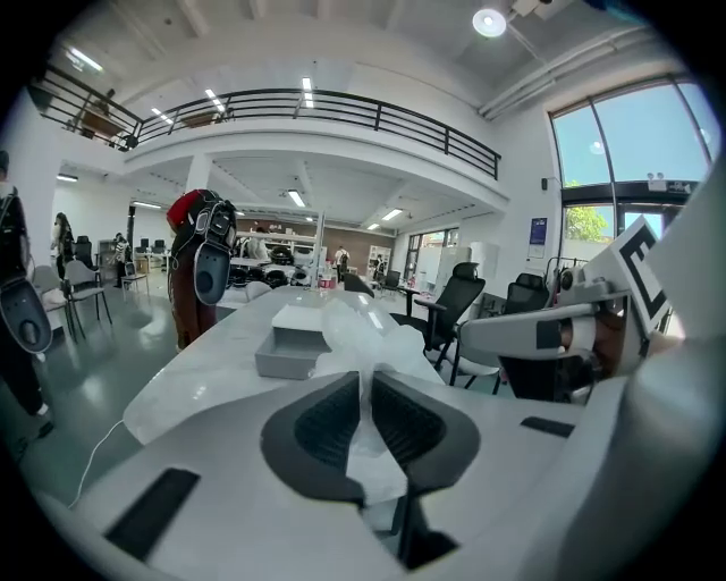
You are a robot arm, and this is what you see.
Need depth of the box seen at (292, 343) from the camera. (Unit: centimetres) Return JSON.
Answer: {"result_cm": 42.7}
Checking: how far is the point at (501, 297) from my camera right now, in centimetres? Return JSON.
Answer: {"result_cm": 259.3}
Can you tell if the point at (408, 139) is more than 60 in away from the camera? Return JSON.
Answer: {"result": true}
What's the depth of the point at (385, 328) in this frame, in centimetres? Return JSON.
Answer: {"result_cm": 67.2}
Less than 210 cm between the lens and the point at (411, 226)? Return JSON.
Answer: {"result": false}
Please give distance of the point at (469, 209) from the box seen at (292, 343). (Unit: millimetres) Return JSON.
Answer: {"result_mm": 4509}
